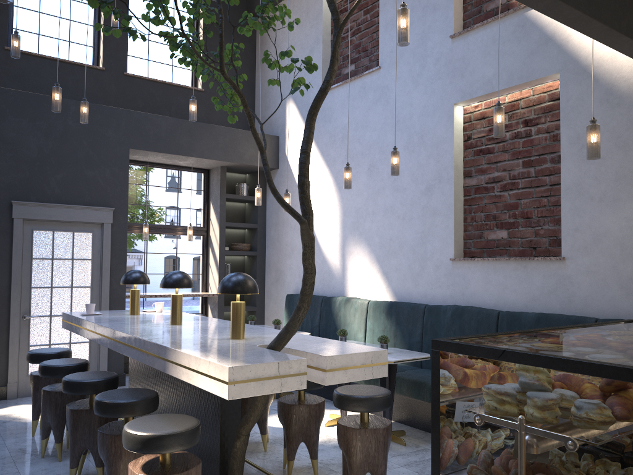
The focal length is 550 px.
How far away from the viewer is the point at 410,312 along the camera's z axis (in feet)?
19.0

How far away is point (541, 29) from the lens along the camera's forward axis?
4.86 m

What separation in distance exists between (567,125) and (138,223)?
224 inches

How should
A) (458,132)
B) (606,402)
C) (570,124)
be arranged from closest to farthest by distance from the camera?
(606,402) < (570,124) < (458,132)

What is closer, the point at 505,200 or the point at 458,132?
the point at 505,200

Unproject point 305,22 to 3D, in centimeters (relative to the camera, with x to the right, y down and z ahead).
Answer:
(-16, -317, 790)

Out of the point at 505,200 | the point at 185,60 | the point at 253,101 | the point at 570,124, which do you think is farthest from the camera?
the point at 253,101

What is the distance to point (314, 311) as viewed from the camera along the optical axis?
7155mm

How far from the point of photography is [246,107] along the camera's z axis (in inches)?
111

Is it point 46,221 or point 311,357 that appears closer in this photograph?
point 311,357

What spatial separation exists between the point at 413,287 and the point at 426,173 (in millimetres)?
1244

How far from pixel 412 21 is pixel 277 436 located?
182 inches

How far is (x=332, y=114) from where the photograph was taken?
7.30 metres

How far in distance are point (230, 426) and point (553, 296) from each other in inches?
115

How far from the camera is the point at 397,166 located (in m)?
4.91

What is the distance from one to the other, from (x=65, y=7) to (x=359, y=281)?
548 centimetres

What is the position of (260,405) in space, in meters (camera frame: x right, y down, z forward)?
(-0.33, 0.95, 3.19)

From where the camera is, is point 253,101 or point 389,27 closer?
point 389,27

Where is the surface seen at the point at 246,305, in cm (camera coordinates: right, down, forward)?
(-110, 100, 866)

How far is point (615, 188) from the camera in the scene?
430 cm

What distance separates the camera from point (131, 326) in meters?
4.07

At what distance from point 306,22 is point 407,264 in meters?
4.01

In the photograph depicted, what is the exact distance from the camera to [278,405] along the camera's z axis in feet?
13.0
